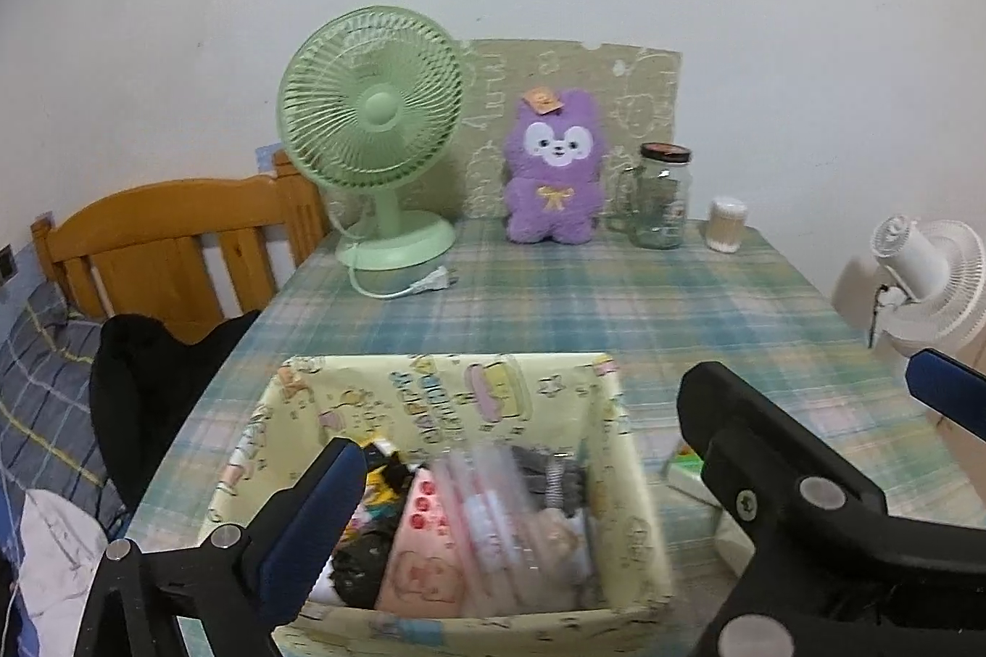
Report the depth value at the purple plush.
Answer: 57 centimeters.
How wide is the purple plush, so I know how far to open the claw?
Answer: 12 centimeters.
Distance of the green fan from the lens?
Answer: 39 centimeters.
